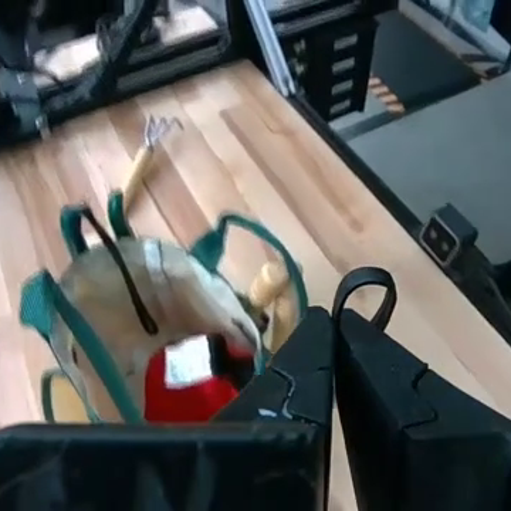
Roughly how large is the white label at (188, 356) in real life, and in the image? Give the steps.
True size ≈ 3.1 cm
Opposite edges: (188, 338), (188, 385)
Size in the image = 385 − 338 = 47 px
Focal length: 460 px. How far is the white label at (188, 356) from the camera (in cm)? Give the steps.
Depth = focal length × true size / size in the image = 460 × 3.1 / 47 = 30.3 cm
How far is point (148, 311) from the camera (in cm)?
38.1
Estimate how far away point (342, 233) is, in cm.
53.4
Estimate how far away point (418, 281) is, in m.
0.496
